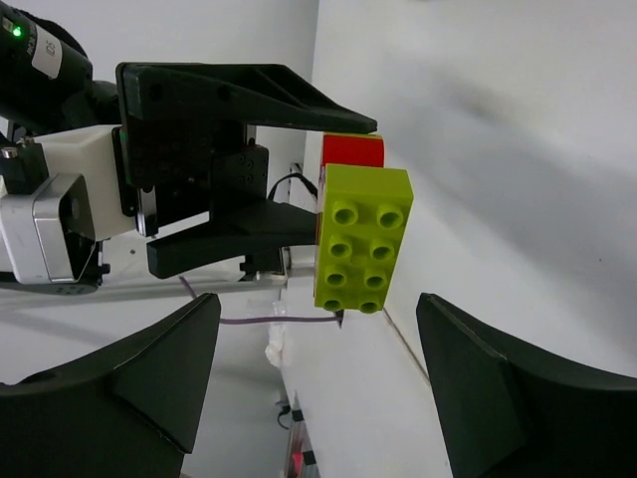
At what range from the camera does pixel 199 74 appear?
194 millimetres

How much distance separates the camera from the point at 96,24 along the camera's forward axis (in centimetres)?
69.6

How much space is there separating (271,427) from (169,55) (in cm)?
134.4

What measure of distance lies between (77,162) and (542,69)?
0.286 metres

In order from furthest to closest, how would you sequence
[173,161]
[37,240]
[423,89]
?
[423,89] → [173,161] → [37,240]

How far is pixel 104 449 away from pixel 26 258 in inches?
5.13

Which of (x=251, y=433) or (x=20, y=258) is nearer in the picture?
(x=20, y=258)

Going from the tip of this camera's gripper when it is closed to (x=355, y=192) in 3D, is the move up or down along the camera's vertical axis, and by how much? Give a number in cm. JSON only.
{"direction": "up", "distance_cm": 3.9}

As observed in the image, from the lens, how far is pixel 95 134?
0.604 feet

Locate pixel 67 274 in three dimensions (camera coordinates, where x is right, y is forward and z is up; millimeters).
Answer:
(-112, 169, -13)

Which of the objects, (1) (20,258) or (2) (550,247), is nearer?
(1) (20,258)

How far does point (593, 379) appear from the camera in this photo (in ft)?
0.220

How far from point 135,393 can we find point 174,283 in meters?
0.928

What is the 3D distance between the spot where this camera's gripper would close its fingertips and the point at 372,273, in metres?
0.024

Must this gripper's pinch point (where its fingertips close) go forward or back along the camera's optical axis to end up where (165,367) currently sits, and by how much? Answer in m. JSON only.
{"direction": "back", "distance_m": 0.053}

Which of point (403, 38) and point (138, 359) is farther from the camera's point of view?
point (403, 38)

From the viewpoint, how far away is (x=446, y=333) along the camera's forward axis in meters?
0.117

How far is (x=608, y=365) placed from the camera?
230 millimetres

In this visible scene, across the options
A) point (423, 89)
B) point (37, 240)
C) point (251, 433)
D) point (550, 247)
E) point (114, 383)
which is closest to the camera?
point (114, 383)

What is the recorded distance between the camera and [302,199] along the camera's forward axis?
0.842m

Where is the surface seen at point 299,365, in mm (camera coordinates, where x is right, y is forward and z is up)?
(-65, 955, -297)

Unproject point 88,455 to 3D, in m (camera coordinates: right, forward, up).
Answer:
(-0.040, 0.065, -0.035)

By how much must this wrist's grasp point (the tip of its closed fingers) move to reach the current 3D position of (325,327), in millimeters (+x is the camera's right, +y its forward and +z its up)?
(3, 586, -134)

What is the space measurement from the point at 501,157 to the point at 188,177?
23.0 centimetres

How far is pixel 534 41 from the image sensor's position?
0.876 ft

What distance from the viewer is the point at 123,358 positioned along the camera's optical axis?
84 millimetres

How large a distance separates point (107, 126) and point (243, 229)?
0.088 m
